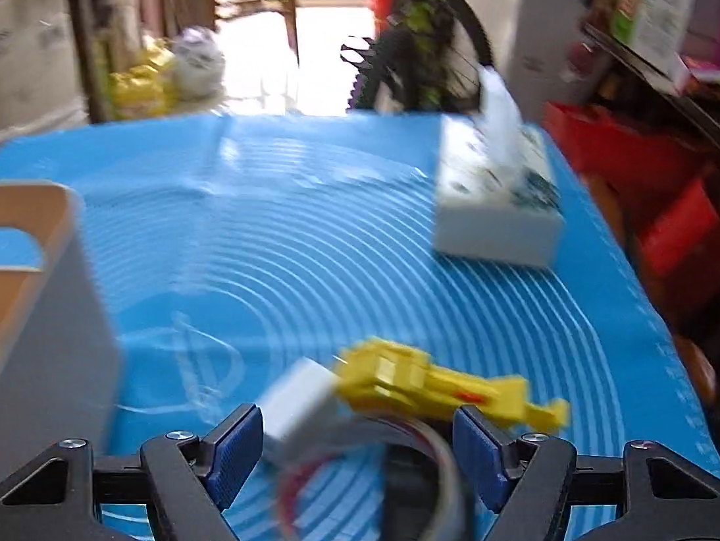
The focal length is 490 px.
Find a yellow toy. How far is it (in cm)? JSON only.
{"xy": [434, 382], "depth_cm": 22.5}
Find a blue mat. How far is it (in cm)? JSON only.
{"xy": [301, 248], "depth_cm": 35.2}
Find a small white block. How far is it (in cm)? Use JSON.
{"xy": [301, 400], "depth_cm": 22.6}
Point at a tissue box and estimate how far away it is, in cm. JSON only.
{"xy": [499, 207], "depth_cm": 31.4}
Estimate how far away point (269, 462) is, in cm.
23.7
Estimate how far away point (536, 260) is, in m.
0.336
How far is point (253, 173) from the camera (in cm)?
42.0
